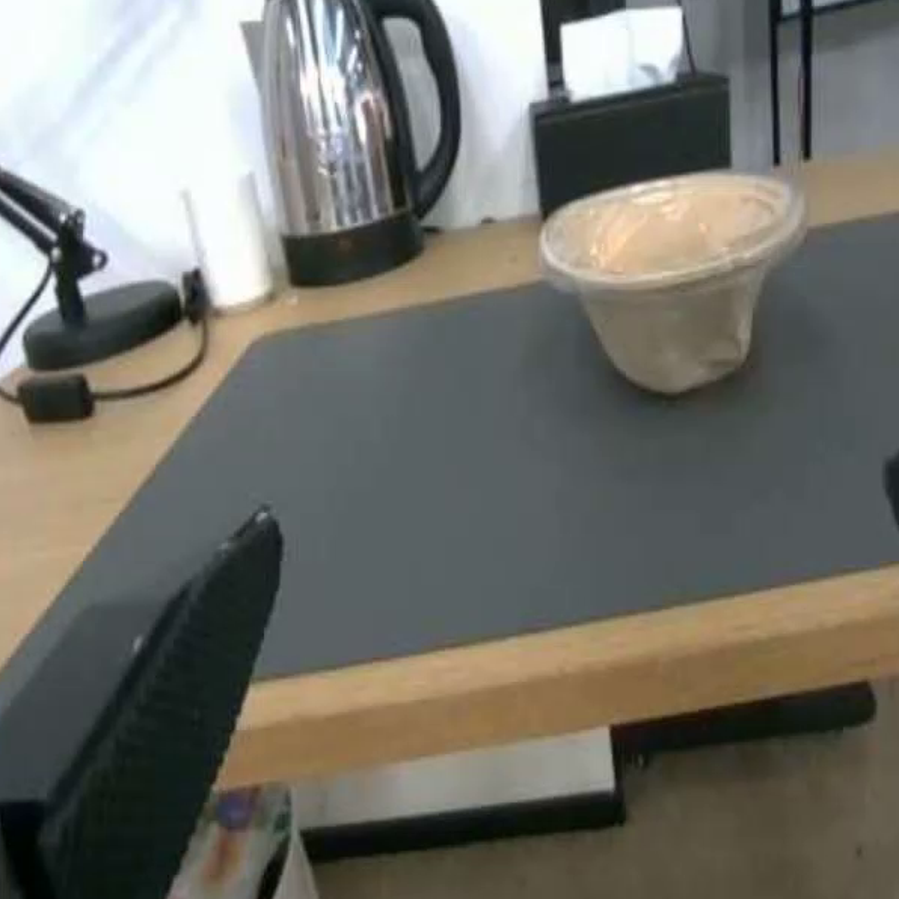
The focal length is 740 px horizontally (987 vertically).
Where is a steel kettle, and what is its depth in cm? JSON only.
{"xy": [353, 192], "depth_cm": 72.5}
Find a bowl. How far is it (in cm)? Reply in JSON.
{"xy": [681, 325], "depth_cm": 37.2}
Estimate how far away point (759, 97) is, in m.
2.731
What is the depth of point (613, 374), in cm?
44.5
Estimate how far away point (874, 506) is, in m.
0.295
